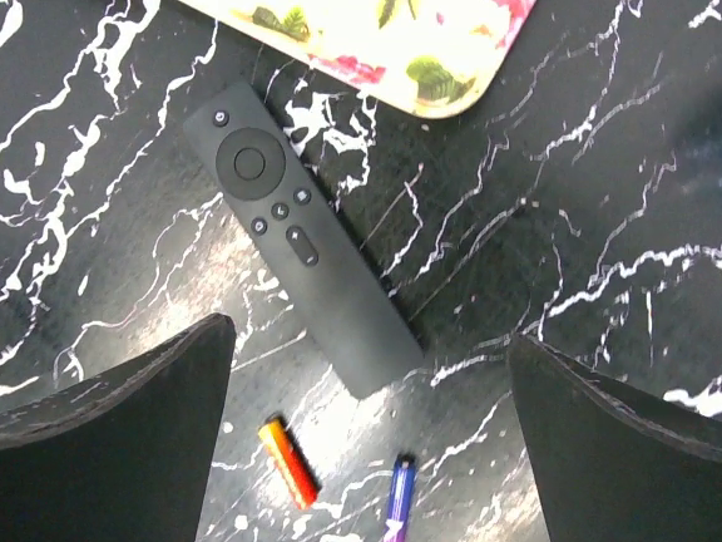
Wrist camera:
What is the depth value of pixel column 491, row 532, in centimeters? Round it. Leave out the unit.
22
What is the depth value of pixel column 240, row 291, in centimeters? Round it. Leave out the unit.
24
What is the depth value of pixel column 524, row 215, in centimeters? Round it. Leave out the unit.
22
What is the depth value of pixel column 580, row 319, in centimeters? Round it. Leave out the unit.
21
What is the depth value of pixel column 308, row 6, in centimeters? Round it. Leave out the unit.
22
